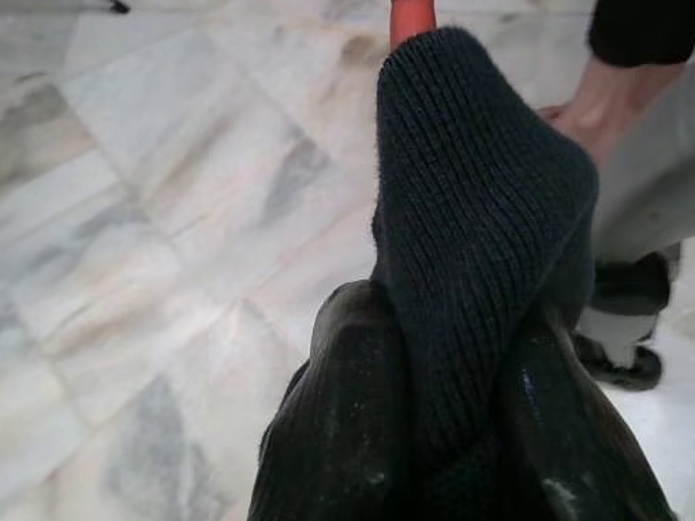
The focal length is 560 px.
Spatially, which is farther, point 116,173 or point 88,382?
point 116,173

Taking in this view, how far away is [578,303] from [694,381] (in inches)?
32.25

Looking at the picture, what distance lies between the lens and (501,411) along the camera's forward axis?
5.9 cm

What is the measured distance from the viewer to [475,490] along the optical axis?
60mm

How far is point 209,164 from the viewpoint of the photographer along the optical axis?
1059 millimetres

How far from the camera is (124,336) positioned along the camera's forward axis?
94.2cm

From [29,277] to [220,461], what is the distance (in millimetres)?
520

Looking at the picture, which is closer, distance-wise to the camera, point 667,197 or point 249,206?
point 667,197

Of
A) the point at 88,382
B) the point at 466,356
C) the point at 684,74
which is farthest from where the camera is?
the point at 88,382

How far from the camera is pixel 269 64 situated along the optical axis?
1139mm

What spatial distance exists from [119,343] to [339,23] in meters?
0.759

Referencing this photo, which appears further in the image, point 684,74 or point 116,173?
point 116,173

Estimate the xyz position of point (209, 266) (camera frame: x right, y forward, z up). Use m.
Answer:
(-0.236, 0.963, -0.010)

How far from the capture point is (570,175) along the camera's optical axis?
0.223ft

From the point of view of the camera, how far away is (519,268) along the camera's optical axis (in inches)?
2.44

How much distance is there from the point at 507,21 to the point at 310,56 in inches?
16.06

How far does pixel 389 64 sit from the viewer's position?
0.068m

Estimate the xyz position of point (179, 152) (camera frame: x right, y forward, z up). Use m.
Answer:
(-0.323, 1.087, 0.210)

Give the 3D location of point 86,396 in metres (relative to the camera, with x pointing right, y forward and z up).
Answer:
(-0.421, 0.912, -0.220)

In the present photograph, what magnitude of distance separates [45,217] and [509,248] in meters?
1.187

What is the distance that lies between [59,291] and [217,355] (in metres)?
0.340

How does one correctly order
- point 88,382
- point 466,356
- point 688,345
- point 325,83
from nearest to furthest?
point 466,356, point 688,345, point 88,382, point 325,83

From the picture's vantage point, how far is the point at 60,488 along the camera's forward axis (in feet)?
2.817
